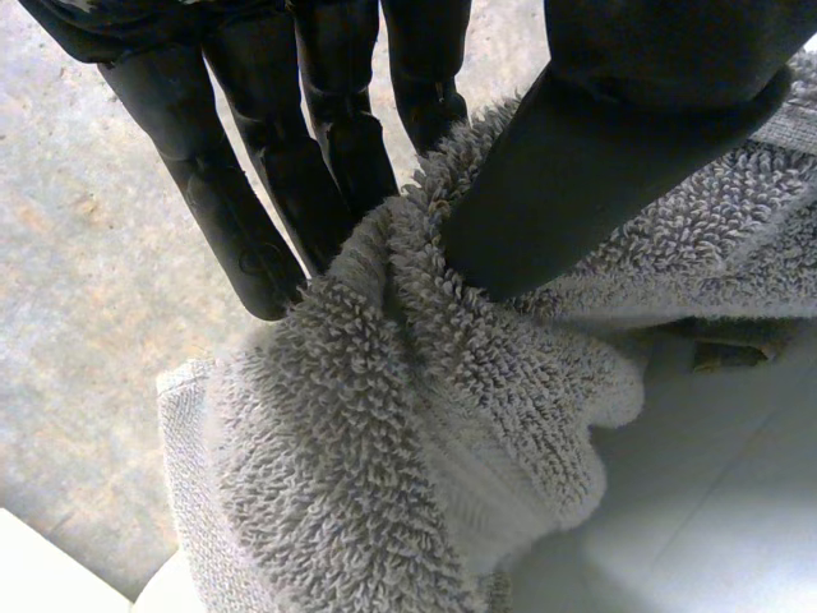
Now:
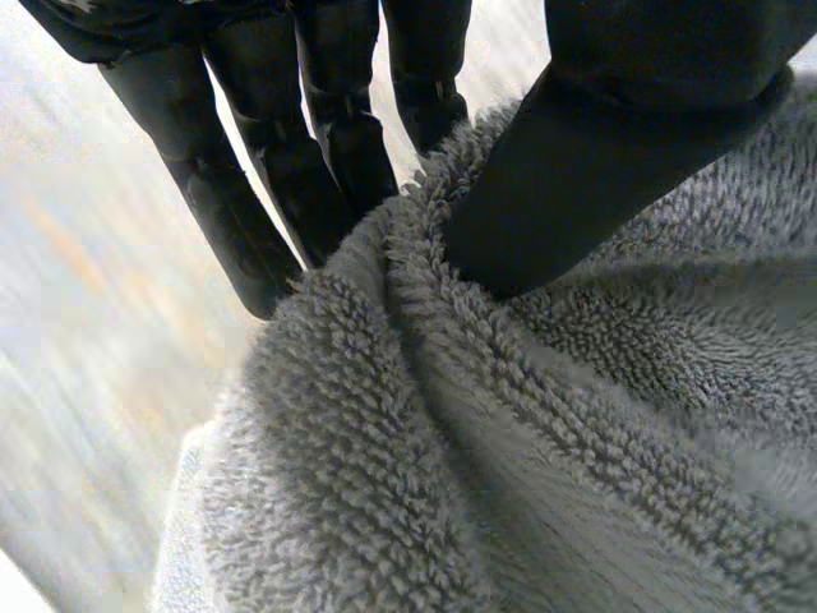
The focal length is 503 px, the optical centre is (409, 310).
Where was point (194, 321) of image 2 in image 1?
[40, 221]
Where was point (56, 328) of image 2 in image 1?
out of view
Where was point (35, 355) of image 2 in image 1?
out of view
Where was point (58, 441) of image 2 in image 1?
out of view
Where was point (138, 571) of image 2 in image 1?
[5, 431]
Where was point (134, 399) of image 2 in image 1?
out of view
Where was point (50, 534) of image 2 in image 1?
out of view
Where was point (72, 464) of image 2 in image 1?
out of view
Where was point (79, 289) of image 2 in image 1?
out of view
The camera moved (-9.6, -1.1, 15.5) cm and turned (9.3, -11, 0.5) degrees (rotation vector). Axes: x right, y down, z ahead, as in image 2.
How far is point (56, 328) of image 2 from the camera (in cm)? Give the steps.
Match in image 1: out of view, so can't triangulate
Depth by eye ≈ 51.2 cm
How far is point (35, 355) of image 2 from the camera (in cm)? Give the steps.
Match in image 1: out of view, so can't triangulate
Depth by eye ≈ 50.8 cm
